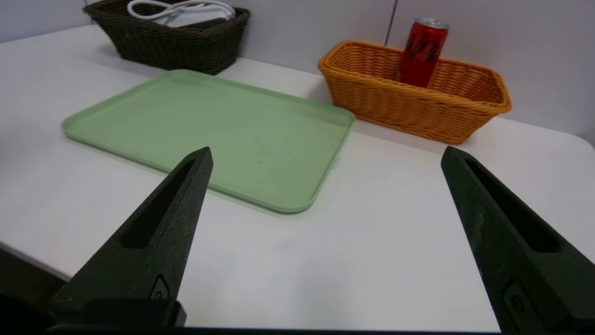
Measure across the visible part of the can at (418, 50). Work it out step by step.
Physical size ≈ 5.5 cm
Endpoints: (405, 46), (439, 58)
Apparent size = √((439 − 405)² + (58 − 46)²) = 36 px
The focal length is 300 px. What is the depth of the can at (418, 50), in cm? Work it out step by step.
Distance from the camera = focal length × physical size / apparent size = 300 × 5.5 / 36 = 45.8 cm
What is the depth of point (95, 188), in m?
0.348
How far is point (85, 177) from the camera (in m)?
0.360
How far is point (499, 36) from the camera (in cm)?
52.2
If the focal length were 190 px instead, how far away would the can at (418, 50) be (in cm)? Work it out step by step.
Distance from the camera = focal length × physical size / apparent size = 190 × 5.5 / 36 = 29.0 cm
